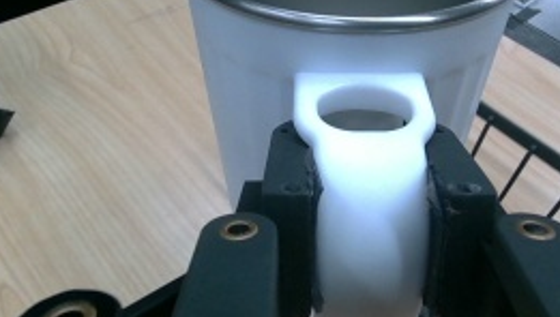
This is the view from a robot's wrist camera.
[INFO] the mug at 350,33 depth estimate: 9 cm
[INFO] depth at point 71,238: 32 cm
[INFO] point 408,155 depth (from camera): 8 cm
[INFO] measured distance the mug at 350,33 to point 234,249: 5 cm
